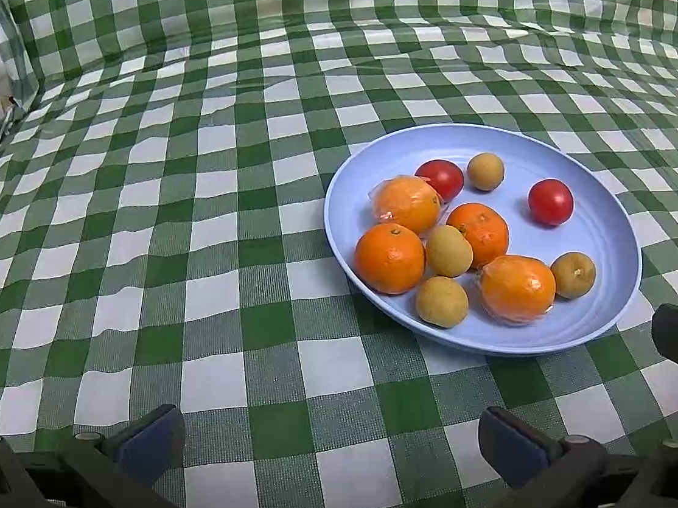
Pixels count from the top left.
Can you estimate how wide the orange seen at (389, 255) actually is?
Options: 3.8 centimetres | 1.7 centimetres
3.8 centimetres
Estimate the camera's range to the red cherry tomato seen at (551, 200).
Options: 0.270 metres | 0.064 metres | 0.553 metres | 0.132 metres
0.270 metres
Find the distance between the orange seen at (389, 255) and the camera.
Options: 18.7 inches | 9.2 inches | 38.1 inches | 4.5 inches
9.2 inches
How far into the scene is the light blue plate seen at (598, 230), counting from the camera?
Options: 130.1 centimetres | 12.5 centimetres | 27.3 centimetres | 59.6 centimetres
27.3 centimetres
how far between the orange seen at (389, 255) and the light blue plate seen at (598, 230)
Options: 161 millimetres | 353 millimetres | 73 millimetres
161 millimetres
